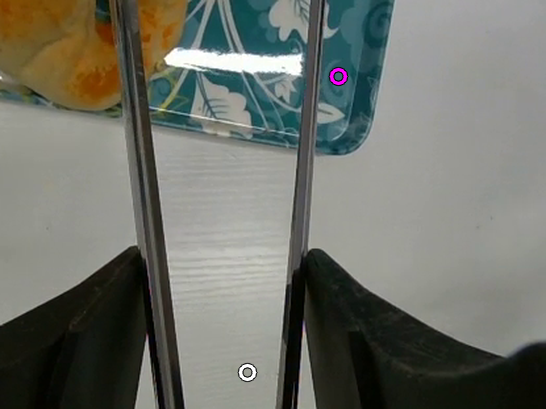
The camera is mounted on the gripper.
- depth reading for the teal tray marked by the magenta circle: 31.4 cm
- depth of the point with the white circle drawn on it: 31.9 cm
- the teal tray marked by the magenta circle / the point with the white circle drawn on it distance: 19.0 cm
